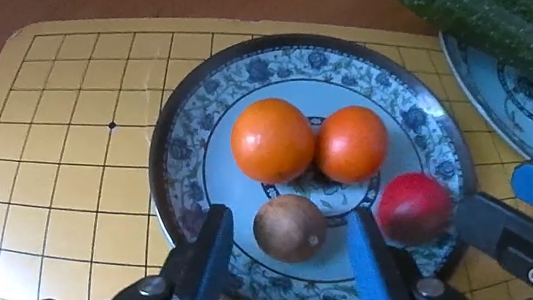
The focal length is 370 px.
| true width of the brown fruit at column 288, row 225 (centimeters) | 2.5 |
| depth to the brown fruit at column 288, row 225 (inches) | 4.8 |
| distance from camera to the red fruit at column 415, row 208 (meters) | 0.132 |
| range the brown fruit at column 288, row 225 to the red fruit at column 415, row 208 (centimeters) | 4.9 |
